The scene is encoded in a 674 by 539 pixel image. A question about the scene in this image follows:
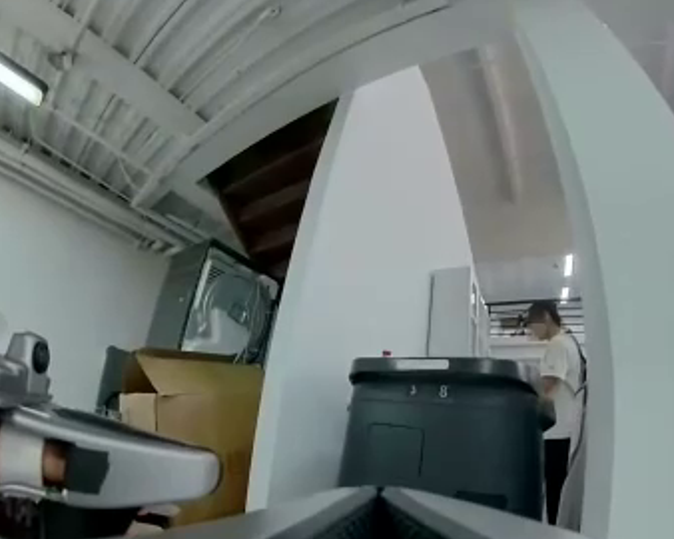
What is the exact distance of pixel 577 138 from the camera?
415mm

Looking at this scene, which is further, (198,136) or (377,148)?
(198,136)

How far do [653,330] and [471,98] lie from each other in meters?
4.780

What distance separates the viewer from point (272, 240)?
244.6 cm

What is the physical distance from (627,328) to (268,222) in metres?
2.367

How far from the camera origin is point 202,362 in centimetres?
107.4

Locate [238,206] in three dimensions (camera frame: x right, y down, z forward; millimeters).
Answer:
(-804, -526, 2510)

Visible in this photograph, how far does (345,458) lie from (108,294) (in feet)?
10.103

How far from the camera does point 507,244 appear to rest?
535.9cm

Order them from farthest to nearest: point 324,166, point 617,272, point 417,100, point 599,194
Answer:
point 417,100 → point 324,166 → point 599,194 → point 617,272

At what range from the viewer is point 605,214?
13.12 inches

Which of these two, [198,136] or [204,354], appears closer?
[204,354]

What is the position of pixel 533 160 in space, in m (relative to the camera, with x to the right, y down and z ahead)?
(3.105, -1.936, 4.371)

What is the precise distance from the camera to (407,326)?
1.528 meters

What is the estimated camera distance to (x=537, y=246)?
5.118 meters

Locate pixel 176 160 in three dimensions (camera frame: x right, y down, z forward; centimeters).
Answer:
(-113.2, -79.9, 208.6)

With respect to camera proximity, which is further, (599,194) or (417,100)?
(417,100)

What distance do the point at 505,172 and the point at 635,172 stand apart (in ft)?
17.159

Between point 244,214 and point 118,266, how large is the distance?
5.159 ft

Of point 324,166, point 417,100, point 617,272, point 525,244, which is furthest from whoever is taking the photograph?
point 525,244

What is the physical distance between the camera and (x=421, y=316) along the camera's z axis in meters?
1.709

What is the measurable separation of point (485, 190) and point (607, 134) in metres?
5.299

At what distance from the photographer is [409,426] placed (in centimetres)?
63.3
